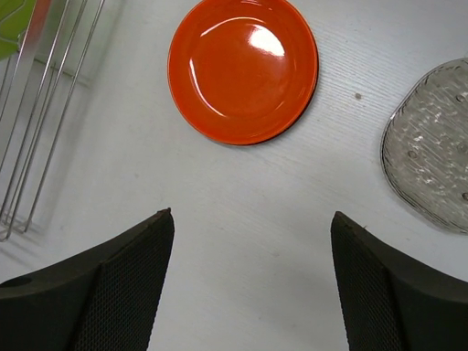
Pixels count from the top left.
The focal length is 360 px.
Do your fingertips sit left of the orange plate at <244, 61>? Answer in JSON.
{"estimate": false}
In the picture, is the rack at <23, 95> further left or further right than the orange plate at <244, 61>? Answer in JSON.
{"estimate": "left"}
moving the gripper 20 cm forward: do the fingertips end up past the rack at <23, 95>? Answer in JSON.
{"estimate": false}
